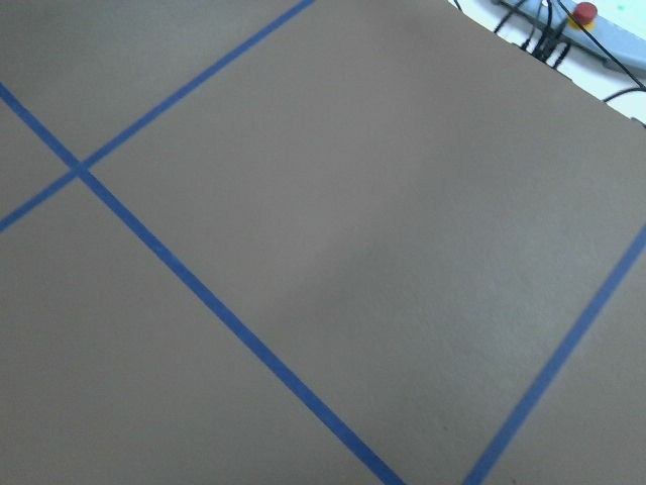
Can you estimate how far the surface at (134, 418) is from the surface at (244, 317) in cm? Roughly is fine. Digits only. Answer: 10
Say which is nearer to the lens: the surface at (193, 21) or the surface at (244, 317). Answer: surface at (244, 317)
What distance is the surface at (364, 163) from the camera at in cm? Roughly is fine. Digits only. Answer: 42
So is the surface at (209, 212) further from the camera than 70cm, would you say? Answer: No
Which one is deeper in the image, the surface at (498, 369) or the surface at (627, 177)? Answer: surface at (627, 177)
